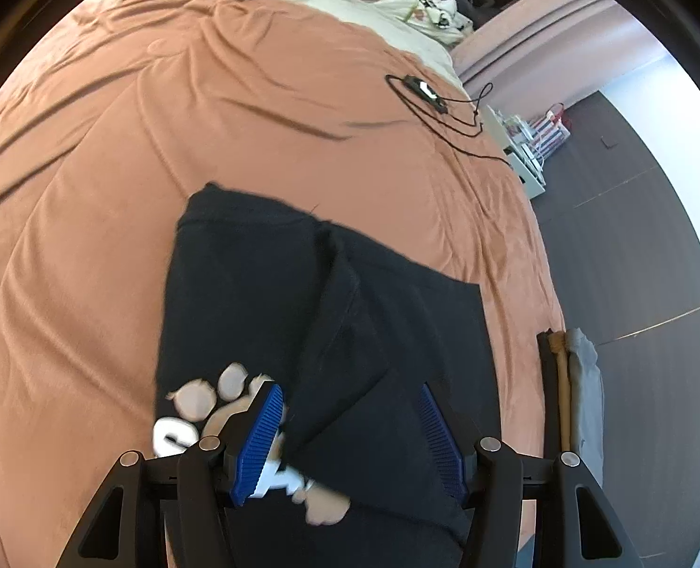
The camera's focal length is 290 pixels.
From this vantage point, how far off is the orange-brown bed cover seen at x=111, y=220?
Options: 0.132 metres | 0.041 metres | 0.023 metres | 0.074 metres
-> 0.132 metres
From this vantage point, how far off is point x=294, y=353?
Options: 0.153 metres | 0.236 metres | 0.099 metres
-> 0.153 metres
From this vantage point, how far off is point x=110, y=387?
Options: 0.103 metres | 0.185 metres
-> 0.103 metres
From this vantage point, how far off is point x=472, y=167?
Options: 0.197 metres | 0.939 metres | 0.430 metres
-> 0.430 metres
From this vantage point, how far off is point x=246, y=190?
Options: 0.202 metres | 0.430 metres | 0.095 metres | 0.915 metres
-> 0.202 metres
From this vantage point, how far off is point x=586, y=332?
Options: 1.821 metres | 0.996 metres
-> 0.996 metres
